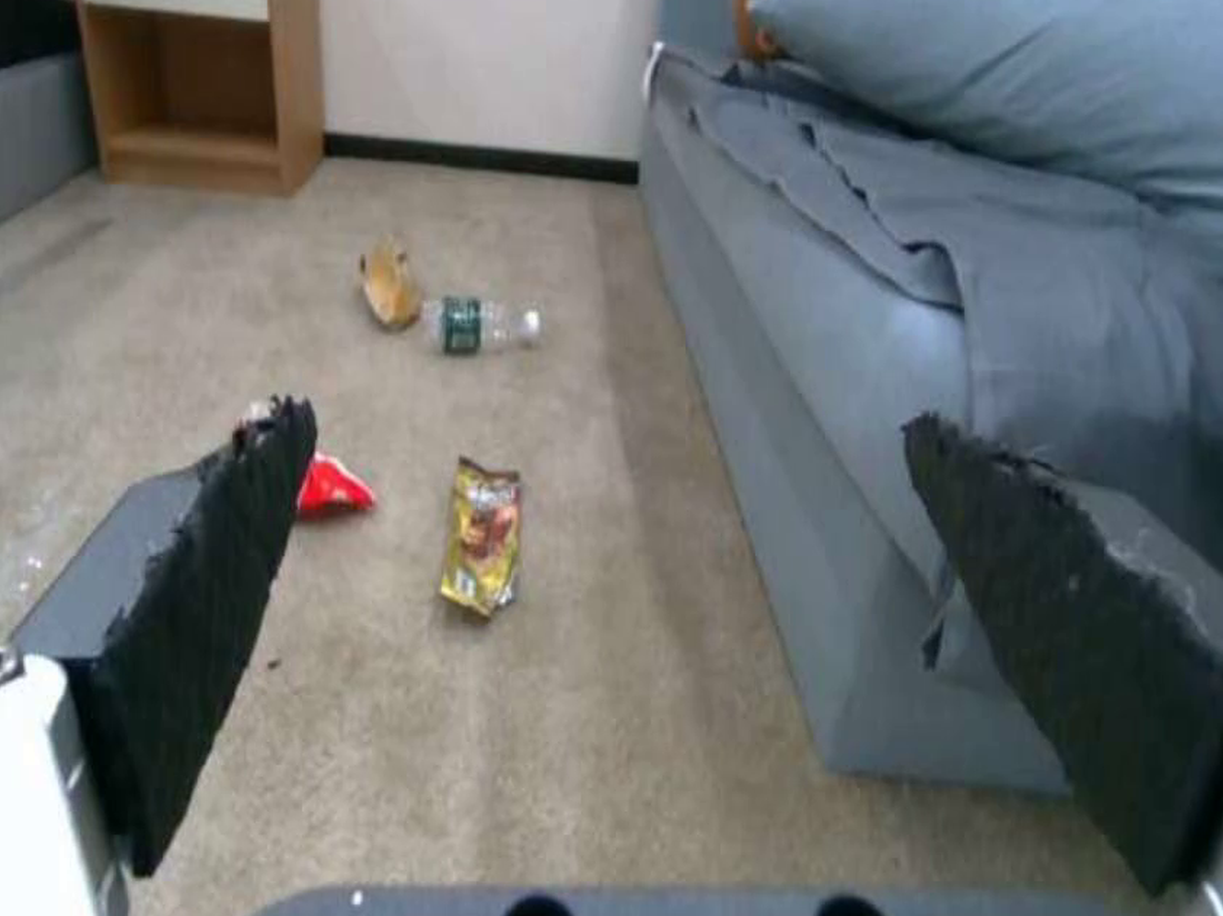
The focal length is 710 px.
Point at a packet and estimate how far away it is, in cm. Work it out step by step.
Position in the image: (484, 534)
Edge pixels: (448, 534), (520, 543)
Size in the image = sqrt((520 - 448)**2 + (543 - 534)**2) = 73 px
Actual size ~ 7.8 cm
Depth = focal length * actual size / size in the image = 710 * 7.8 / 73 = 75.9 cm
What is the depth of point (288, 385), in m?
0.979
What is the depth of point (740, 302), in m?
0.834
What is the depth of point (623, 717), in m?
0.620
